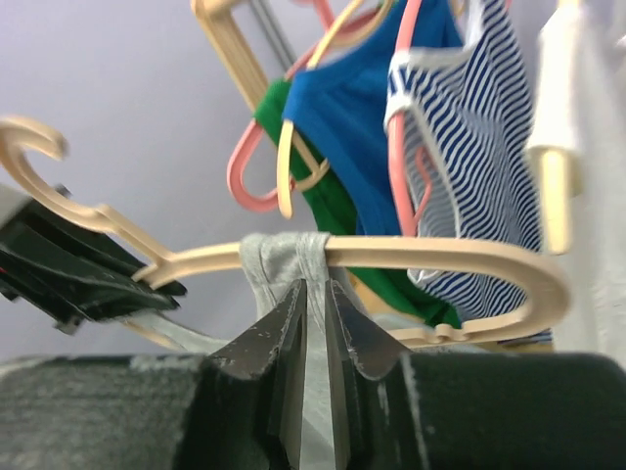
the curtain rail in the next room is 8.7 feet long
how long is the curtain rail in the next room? 8.7 feet
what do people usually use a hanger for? it's for hanging up clothes.
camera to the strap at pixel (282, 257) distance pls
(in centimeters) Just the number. 18.7
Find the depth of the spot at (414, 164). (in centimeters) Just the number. 29.9
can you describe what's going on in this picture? a black gripper is in the foreground, close to a tan plastic hanger with a light grey garment on it. behind it, more clothes in green, blue and stripes hang on pink and tan hangers. another black gripper reaches in from the left, and the background is a plain grey.
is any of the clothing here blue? yes, there's a blue one
